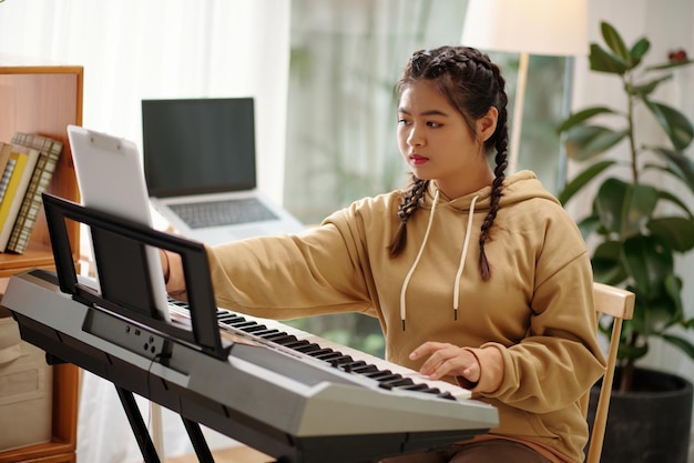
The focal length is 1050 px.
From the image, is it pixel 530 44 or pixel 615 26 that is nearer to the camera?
pixel 530 44

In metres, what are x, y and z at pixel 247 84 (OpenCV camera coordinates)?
(-0.30, -0.44, 3.15)

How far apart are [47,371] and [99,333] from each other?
2.63 feet

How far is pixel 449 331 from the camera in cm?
181

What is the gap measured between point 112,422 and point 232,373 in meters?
1.81

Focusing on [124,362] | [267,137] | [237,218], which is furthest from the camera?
[267,137]

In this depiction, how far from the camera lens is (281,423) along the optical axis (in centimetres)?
128

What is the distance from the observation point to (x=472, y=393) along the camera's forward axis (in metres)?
1.63

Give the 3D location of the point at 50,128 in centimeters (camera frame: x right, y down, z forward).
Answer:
(-64, -22, 227)

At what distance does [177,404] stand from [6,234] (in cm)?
90

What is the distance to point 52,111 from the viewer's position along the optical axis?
2.26 m

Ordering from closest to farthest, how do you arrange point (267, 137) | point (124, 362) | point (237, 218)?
point (124, 362), point (237, 218), point (267, 137)

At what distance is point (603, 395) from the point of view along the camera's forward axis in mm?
2002

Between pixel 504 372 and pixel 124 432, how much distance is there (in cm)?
173

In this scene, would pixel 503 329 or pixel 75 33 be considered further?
pixel 75 33

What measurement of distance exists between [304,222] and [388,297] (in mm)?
1705

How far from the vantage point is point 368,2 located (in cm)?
346

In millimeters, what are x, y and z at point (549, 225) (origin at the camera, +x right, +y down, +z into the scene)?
(346, -9, 1801)

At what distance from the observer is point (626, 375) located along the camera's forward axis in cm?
327

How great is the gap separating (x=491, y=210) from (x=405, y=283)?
0.20 m

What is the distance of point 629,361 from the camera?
3266mm

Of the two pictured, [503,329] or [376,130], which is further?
[376,130]

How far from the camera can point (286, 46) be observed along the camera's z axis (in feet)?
10.5
